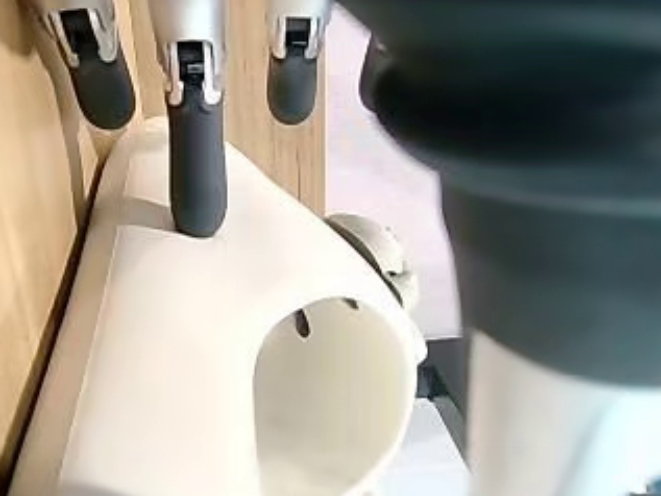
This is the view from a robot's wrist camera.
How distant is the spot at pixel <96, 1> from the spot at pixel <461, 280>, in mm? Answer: 71 mm
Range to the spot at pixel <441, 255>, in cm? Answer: 34 cm
